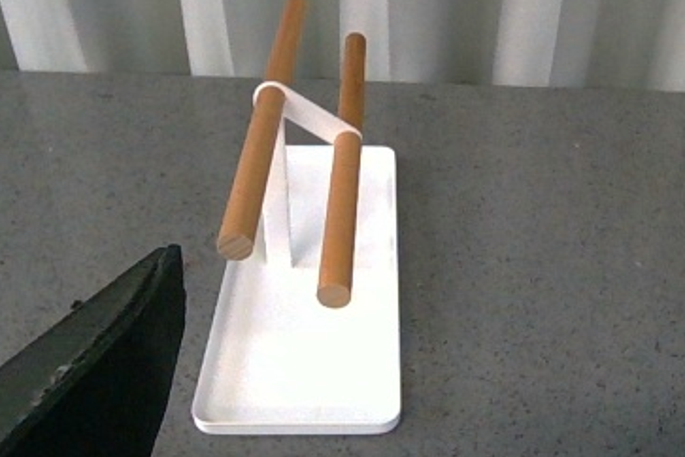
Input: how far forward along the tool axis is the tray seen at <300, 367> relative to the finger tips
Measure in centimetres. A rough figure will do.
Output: The along-axis distance from the fingertips to the tray seen at <300, 367> works out to 22 cm.
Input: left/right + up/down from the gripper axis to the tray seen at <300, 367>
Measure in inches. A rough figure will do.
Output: The sideways and vertical offset from the gripper's axis to the tray seen at <300, 367> is 3 in to the left and 10 in down.
